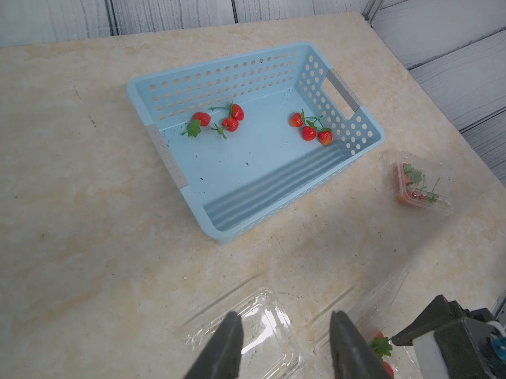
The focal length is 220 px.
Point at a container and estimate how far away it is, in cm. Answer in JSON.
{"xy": [422, 179], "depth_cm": 39.3}
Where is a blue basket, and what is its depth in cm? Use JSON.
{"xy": [238, 178], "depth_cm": 32.7}
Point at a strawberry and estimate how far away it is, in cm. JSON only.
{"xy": [201, 116], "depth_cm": 33.4}
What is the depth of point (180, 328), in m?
0.24
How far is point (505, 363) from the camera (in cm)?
16.0
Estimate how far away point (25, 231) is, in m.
0.24
